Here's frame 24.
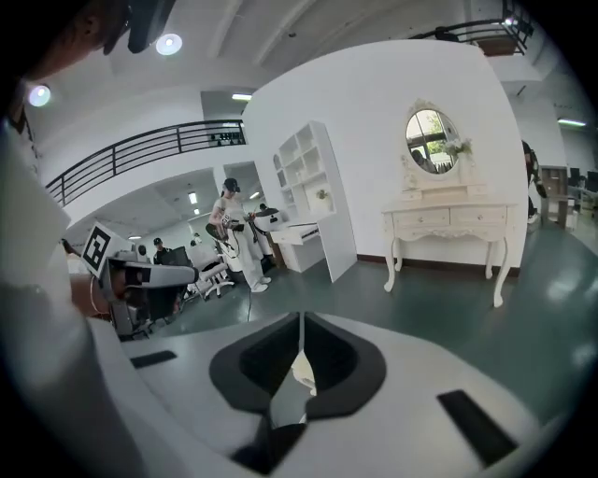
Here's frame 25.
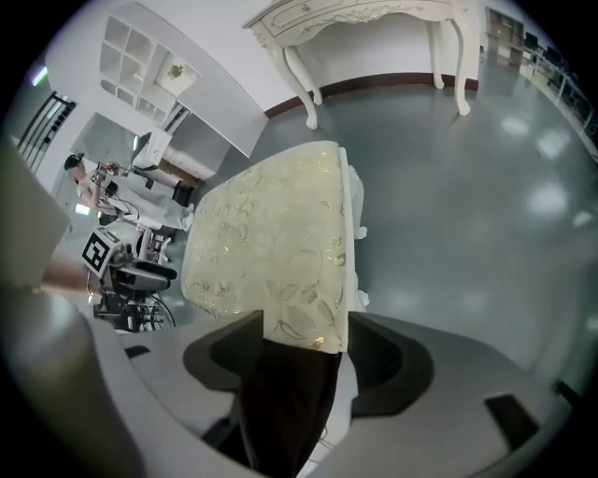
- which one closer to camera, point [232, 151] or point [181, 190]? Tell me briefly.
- Point [232, 151] is nearer.
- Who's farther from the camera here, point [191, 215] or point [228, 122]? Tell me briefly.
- Looks like point [191, 215].
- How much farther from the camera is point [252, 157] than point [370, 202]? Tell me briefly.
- 1.8 feet more distance.
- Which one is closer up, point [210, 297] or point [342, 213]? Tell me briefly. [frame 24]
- Closer: point [342, 213]
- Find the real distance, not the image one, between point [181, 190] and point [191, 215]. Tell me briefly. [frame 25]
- 2.4 feet or so.
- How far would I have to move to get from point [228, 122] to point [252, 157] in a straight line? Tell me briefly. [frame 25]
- roughly 1.2 feet
